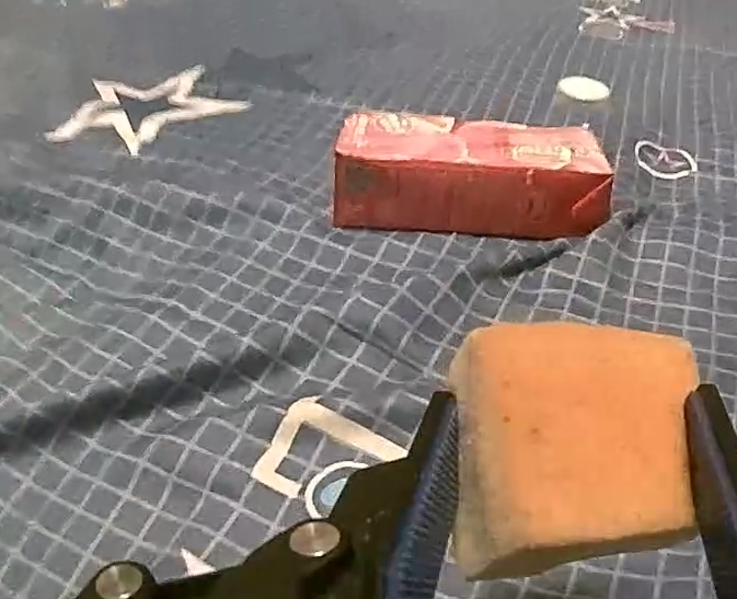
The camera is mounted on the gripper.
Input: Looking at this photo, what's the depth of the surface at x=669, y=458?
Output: I'd estimate 10.3 centimetres.
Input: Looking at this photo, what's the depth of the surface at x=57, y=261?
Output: I'd estimate 31.1 centimetres.
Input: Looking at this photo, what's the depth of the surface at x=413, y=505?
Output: I'd estimate 8.7 centimetres.
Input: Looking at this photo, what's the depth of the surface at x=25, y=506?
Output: I'd estimate 20.3 centimetres.
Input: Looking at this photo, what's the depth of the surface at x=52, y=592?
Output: I'd estimate 18.0 centimetres.
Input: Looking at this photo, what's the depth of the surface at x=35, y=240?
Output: I'd estimate 32.5 centimetres.
